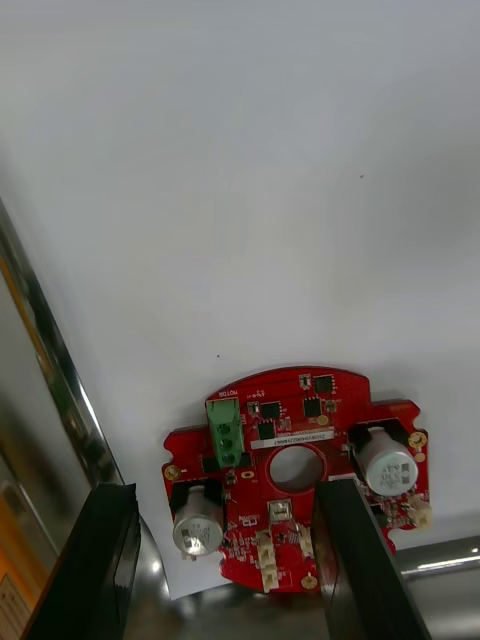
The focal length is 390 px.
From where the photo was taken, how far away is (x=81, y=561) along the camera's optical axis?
0.258 feet

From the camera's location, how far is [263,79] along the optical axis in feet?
0.315

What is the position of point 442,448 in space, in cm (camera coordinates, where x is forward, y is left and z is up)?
(14.0, -7.6, -5.0)

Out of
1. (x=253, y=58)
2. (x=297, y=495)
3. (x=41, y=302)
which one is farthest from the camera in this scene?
(x=297, y=495)

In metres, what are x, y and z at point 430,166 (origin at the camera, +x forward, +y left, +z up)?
(0.104, -0.054, 0.039)

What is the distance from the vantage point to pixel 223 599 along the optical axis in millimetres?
157

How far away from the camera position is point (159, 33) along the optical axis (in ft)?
0.301

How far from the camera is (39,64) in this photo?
9.3 centimetres

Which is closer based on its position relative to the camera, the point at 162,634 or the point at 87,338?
the point at 87,338

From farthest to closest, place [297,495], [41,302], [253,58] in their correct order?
1. [297,495]
2. [41,302]
3. [253,58]

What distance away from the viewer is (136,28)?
0.300ft

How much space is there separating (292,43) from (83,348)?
101 mm

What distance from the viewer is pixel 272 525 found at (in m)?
0.138

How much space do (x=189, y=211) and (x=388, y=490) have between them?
0.100 metres

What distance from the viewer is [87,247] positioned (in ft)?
0.362

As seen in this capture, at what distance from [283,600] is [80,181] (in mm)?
167

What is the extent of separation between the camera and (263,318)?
4.71 inches

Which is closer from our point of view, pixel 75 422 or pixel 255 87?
pixel 255 87

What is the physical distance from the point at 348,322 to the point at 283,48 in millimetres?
76

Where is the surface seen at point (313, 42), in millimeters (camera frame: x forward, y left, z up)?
(93, -20, 64)

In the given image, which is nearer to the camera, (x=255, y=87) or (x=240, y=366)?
(x=255, y=87)

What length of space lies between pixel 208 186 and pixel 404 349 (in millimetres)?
79

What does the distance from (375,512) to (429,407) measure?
0.137ft
